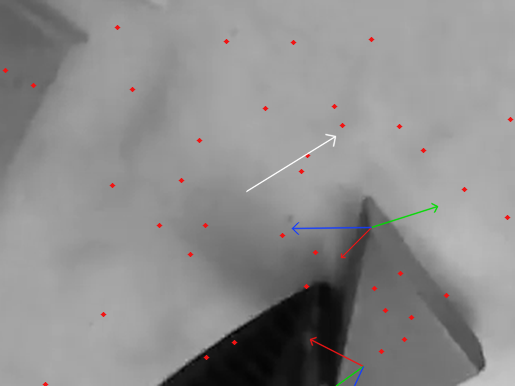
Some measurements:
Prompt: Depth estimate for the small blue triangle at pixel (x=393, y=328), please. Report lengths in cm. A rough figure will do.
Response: 11

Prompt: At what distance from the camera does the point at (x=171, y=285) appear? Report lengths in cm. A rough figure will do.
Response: 12

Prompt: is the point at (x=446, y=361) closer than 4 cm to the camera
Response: no

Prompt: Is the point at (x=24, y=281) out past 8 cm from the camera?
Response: yes

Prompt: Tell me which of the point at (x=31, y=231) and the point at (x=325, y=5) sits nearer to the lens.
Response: point at (x=325, y=5)

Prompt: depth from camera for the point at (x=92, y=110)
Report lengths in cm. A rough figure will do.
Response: 11

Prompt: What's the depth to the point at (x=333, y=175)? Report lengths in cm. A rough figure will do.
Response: 11

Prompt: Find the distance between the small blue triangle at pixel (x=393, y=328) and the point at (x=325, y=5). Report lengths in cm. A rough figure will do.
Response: 5

